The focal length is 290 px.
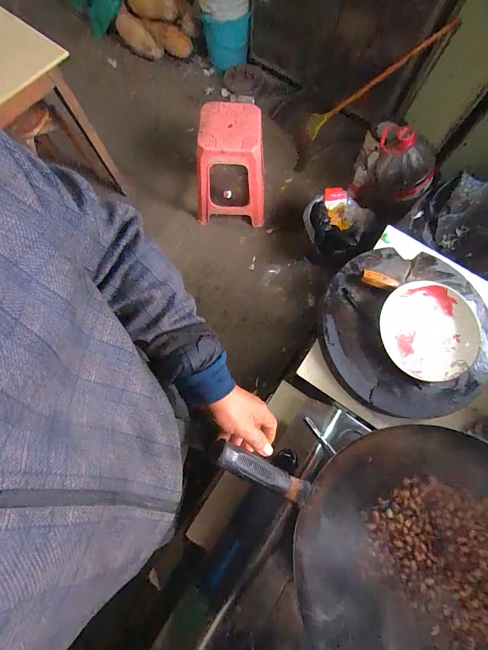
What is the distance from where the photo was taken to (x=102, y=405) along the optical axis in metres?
0.28

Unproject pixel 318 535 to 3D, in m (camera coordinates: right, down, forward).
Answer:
(0.109, 0.306, 0.428)

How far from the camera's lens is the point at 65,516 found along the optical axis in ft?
0.69

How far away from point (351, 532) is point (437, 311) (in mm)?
448

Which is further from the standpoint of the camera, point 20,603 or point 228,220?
point 228,220

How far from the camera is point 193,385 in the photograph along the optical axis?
38.0 centimetres

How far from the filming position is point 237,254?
163.5 centimetres

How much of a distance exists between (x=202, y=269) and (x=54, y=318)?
1.48m

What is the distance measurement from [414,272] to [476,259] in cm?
59.3

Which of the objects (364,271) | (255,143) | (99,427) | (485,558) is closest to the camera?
(99,427)

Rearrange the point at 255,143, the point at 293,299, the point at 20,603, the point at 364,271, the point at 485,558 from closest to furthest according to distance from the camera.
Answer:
the point at 20,603 → the point at 485,558 → the point at 364,271 → the point at 255,143 → the point at 293,299

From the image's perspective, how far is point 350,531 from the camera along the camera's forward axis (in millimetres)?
443

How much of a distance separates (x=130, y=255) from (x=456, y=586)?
674 mm

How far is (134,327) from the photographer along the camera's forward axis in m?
0.37

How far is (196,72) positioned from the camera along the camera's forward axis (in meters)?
2.16

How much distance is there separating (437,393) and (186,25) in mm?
2703

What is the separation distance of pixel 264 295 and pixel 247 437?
4.097 ft

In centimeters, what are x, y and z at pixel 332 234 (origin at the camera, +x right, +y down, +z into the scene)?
(39.5, -40.4, 130.9)

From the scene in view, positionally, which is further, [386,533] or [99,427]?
[386,533]

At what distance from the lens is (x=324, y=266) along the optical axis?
1.42m

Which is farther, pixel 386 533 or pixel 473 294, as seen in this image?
pixel 473 294

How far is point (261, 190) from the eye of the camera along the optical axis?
1416mm

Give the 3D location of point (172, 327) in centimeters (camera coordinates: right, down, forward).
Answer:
(-9.0, 0.3, 36.9)
